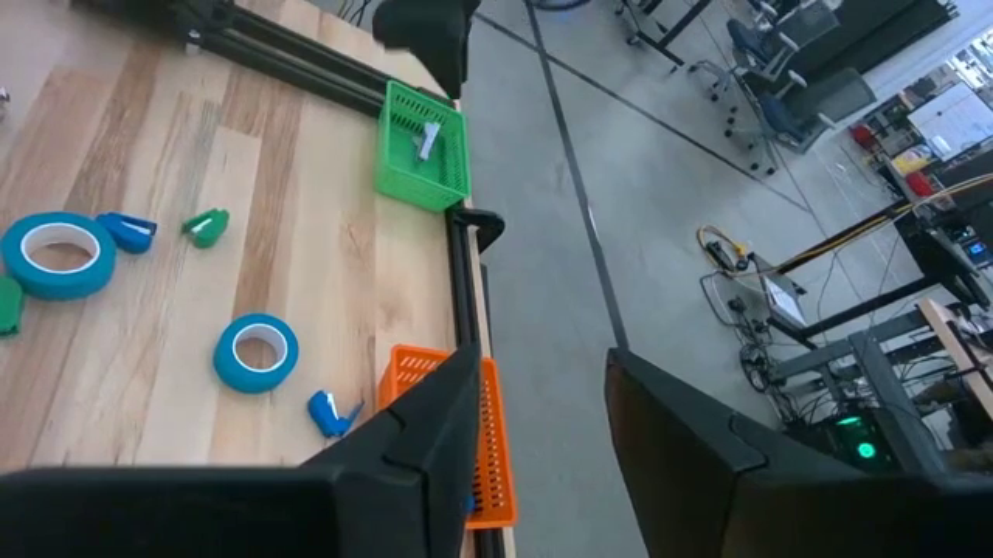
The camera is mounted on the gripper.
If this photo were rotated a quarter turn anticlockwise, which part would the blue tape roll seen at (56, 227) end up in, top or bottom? bottom
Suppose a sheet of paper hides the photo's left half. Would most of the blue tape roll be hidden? yes
